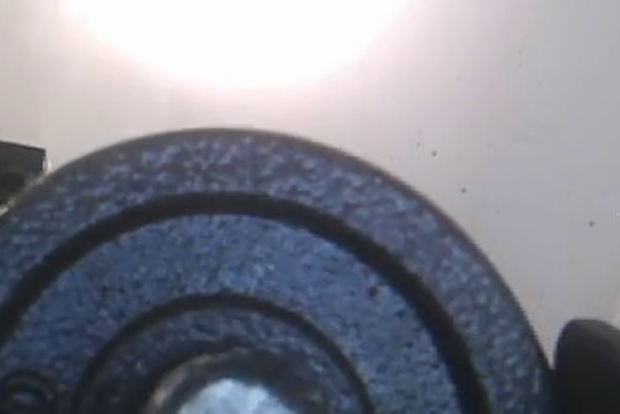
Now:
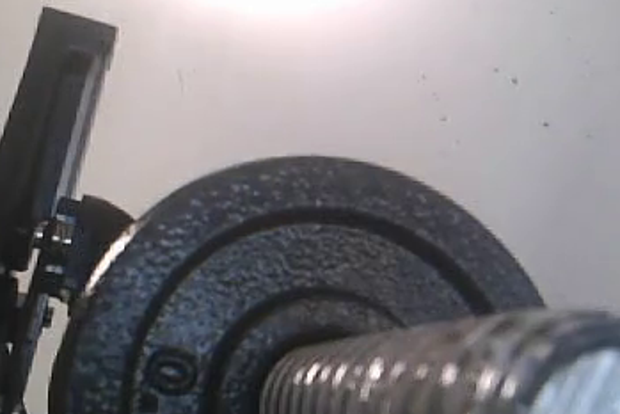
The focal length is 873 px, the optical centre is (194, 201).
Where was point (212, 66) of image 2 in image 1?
hidden
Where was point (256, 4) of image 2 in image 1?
[217, 94]
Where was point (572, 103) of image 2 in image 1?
[482, 168]
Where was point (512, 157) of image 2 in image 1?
hidden
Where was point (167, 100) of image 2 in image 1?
hidden
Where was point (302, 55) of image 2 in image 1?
hidden
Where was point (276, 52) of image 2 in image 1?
hidden
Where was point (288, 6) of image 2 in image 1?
[244, 94]
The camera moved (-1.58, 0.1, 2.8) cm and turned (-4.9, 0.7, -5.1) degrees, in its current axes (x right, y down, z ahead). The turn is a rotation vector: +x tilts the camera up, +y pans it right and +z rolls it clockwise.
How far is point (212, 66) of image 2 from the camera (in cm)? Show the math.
In image 1: hidden, so can't triangulate
Estimated depth ~ 42.7 cm
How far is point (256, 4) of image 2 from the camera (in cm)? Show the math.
In image 1: (217, 94)
Lens distortion: small
With the camera's turn undone = (217, 94) rotated by (4.9, -0.7, 5.1) degrees = (219, 19)
Disparity in x = 219 - 256 = -37 px
Pixels from centre = 219 - 194 = 25 px
Depth = (focal length * move right - pixels from centre * move ahead) / disparity = (873 * (-1.58) - 25 * 2.8) / (-37) = (-1379.34 - 70) / (-37) = -1449.34 / (-37) = 39.2 cm
